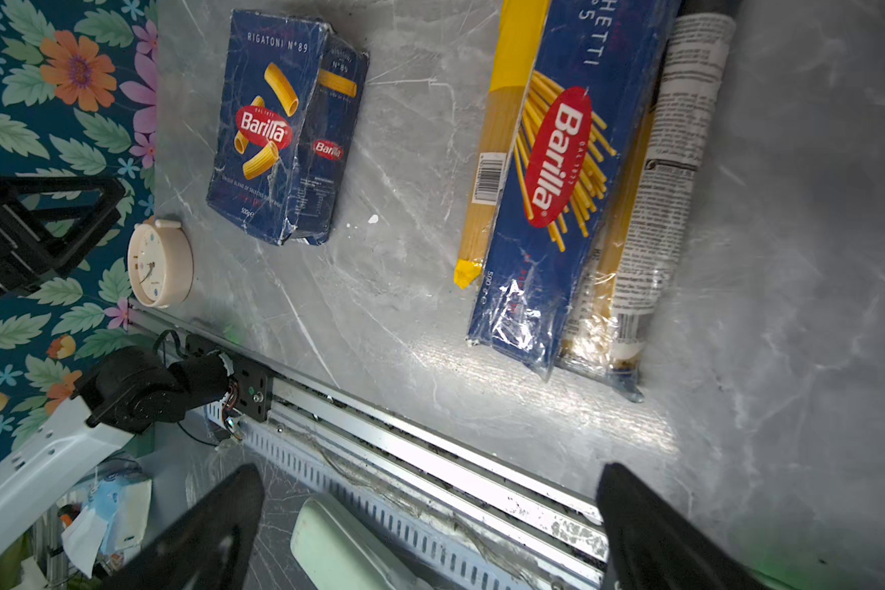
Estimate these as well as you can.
**Question:** Would the claim that the red logo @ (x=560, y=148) is larger than the box @ (x=295, y=71) be incorrect for the real objects?
**Answer:** yes

**Question:** Relative to the red logo, does the white clock belong to the background or the foreground of the shot?
**Answer:** the background

**Question:** Facing the camera, which way do I nudge the red logo so it gets nearer the white clock, my right or left?
**Answer:** right

**Question:** First claim: the white clock is not nearer the camera than the red logo. Second claim: the red logo is not nearer the camera than the white clock. Which is accurate, the first claim or the second claim?
**Answer:** the first claim

**Question:** Suppose the lens faces south horizontally: is the white clock more to the west or east of the image centre?
**Answer:** east

**Question:** Claim one: the box @ (x=295, y=71) is longer than the red logo. Claim two: the box @ (x=295, y=71) is shorter than the red logo. Which one can be rejected, claim two or claim one?
**Answer:** claim two

